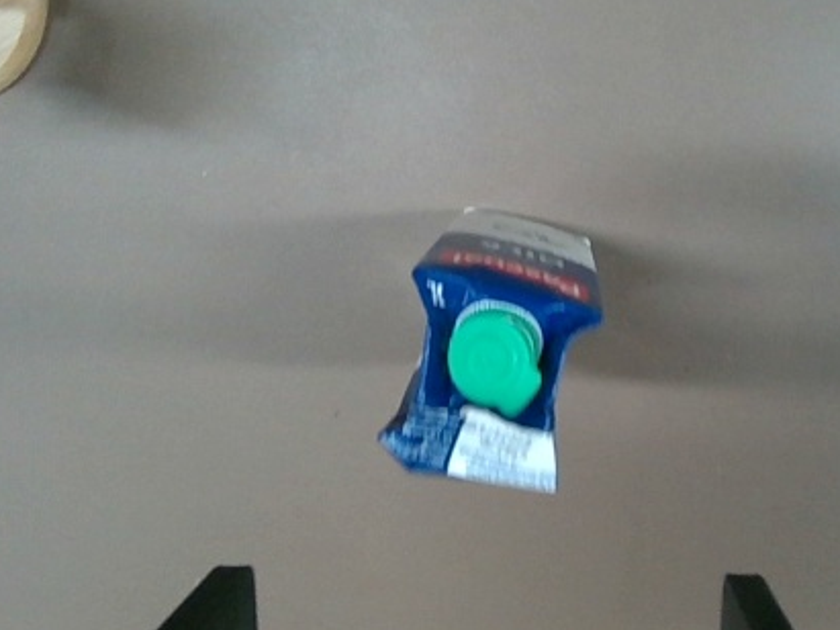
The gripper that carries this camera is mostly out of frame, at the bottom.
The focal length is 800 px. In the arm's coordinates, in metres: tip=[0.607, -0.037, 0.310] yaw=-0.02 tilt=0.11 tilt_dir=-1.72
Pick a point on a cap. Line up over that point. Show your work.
Cap: pixel (495, 348)
Spot straight below the gripper: (514, 430)
Offset right in the image: about -0.006 m
Offset up in the image: about 0.030 m
Image right, in the arm's axes = (cos(yaw), sin(yaw)) = (cos(-0.02), sin(-0.02)) = (1.000, -0.020)
Image up, in the arm's axes = (-sin(yaw), cos(yaw)) = (0.020, 1.000)
Move = offset right * image right + offset up * image up = -0.006 * (1.000, -0.020) + 0.030 * (0.020, 1.000) = (-0.005, 0.030) m
Goal = tip + move = (0.607, -0.037) + (-0.005, 0.030) = (0.602, -0.007) m
Length of the move = sqrt((-0.005)^2 + 0.030^2) = 0.030 m
Already lined up (within 0.02 m)? 0.030 >= 0.02, so no
